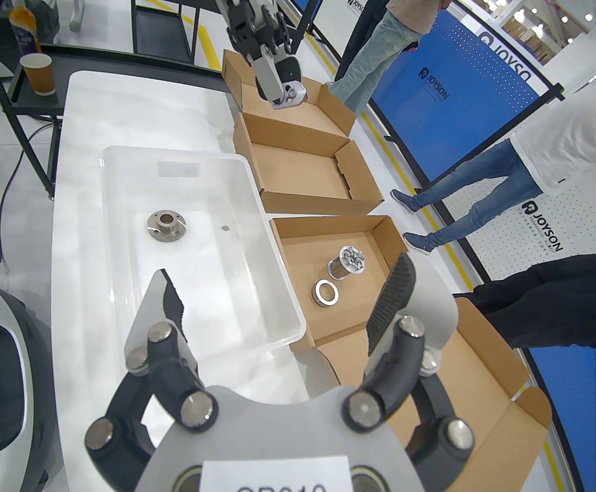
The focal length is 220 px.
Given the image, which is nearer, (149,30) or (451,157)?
(149,30)

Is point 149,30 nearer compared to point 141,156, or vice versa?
point 141,156

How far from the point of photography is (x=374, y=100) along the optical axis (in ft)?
7.163

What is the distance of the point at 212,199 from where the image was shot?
0.407 m

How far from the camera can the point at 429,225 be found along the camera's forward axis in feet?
6.101

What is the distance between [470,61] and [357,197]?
193.3 centimetres

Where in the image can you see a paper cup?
(36, 71)

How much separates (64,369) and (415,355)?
34.7cm

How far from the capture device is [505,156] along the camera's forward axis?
3.966 feet

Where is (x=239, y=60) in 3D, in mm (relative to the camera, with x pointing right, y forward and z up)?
(-135, 557, 487)

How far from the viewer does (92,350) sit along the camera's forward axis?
249 mm

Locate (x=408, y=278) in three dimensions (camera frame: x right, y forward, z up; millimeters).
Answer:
(46, 86, -13)

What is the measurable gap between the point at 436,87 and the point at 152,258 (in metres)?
2.360

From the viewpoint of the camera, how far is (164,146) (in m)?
0.415

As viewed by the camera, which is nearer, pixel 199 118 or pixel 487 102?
pixel 199 118

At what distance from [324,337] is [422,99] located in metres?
2.278

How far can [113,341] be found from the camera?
10.31 inches

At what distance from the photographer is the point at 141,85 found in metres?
0.465
